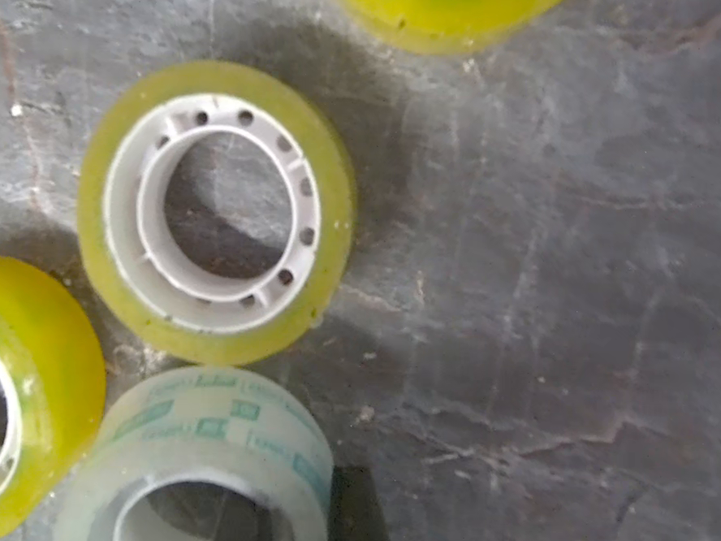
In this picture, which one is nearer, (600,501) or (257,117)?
(257,117)

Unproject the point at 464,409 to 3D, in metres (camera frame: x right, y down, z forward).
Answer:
(0.018, 0.023, 0.106)

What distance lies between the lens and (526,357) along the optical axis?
0.104 metres

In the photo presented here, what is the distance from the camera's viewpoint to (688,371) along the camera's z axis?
4.04 inches

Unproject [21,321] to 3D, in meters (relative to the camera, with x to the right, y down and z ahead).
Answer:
(-0.062, 0.009, 0.093)

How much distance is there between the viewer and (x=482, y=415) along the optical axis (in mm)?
106

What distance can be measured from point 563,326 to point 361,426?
0.040m

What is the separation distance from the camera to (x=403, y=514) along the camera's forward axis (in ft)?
0.365

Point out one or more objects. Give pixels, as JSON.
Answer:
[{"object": "transparent tape", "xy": [200, 429]}]

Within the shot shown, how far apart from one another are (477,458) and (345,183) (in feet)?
0.186

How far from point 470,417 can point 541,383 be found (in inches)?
0.54

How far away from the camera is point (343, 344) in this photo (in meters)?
0.105

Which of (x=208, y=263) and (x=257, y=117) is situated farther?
(x=208, y=263)

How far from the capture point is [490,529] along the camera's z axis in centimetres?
11.1

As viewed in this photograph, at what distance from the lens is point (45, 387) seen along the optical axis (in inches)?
3.64

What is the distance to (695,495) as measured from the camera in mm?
107
